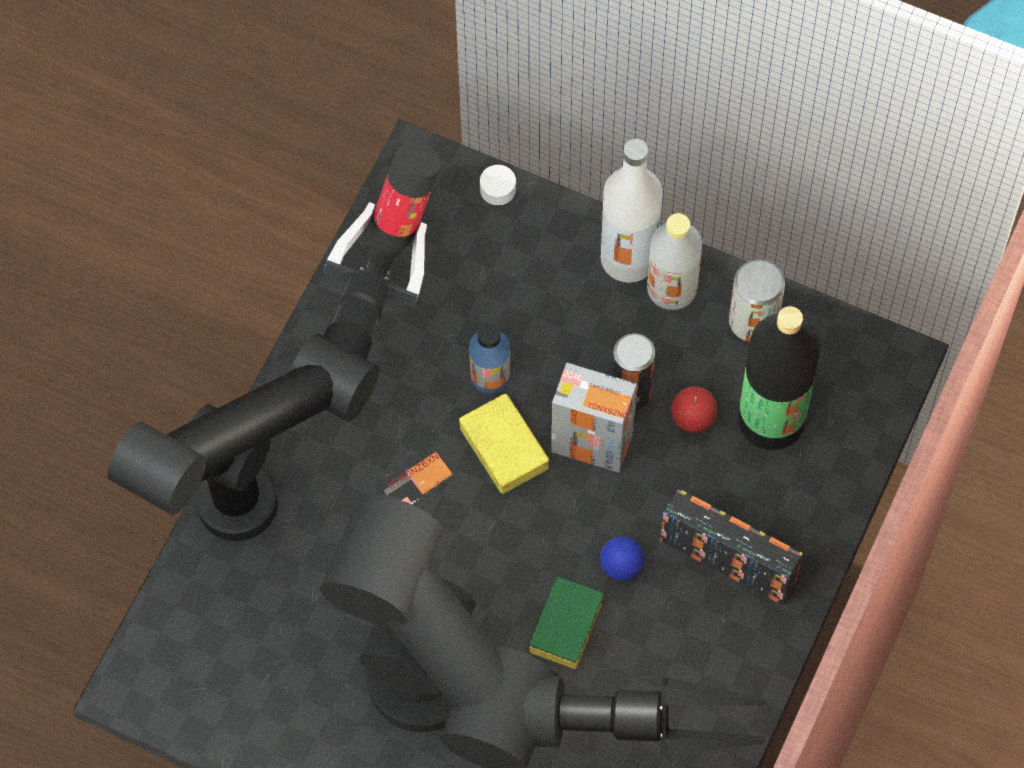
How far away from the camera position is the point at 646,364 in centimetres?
376.5

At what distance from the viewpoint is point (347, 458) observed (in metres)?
3.86

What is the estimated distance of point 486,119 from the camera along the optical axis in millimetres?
4409

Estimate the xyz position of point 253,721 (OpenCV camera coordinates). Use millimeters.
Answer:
(-325, 424, 3714)

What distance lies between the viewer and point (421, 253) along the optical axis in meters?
3.81

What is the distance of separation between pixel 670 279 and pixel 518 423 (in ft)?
0.90

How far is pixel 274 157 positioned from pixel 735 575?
1.58m

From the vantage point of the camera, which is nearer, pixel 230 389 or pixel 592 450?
pixel 592 450

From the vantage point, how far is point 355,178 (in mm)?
5030

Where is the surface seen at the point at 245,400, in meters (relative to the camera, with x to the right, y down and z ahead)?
(-0.320, 0.020, 3.545)

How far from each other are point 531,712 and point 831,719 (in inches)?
14.87

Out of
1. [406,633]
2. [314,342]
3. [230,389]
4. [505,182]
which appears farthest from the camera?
[230,389]

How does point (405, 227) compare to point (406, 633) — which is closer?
point (406, 633)

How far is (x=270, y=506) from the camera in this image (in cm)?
379.5

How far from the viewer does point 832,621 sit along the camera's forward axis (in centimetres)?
469.8

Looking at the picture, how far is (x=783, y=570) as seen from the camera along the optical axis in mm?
3684

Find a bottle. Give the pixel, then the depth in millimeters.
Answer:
(630, 215), 3788 millimeters

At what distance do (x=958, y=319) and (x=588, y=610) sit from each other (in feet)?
2.86
